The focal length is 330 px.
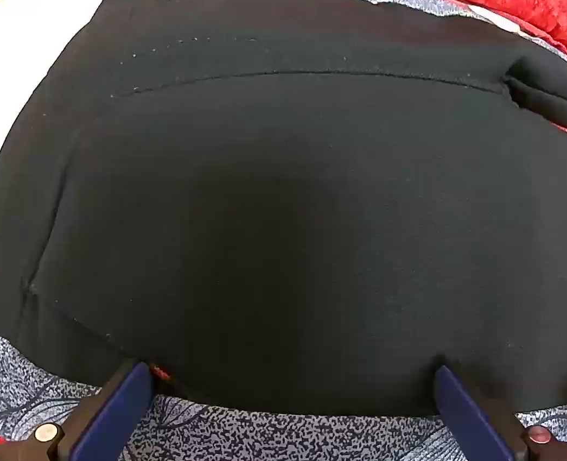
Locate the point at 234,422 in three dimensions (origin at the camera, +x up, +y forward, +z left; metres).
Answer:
(-0.062, 0.096, 0.016)

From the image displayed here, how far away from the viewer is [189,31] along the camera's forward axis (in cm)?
18.0

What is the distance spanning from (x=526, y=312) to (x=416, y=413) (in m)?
0.064

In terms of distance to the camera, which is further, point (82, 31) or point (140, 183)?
point (82, 31)

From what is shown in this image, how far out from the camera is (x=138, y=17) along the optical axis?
7.76 inches

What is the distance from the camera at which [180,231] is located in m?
0.124

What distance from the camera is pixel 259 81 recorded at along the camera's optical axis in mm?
154

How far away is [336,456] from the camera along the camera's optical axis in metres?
0.091

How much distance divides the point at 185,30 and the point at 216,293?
169 millimetres

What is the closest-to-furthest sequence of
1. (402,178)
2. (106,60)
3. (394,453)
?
(394,453) → (402,178) → (106,60)

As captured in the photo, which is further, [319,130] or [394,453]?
[319,130]

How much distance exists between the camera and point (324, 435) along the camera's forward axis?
9.4 cm

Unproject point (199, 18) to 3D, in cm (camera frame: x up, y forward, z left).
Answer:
(14.3, 18.8, 5.6)

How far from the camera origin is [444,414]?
8.9 cm

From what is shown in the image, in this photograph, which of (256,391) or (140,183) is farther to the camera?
(140,183)

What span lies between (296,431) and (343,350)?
0.103ft

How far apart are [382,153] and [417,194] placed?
0.023 meters

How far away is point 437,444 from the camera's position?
92mm

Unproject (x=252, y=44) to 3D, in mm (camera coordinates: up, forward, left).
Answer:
(106, 170, 18)

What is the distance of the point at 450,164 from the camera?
0.134 meters

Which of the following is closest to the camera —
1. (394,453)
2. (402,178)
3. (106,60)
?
(394,453)

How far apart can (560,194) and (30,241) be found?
26.7cm

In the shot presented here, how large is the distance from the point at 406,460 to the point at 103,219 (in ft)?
0.493
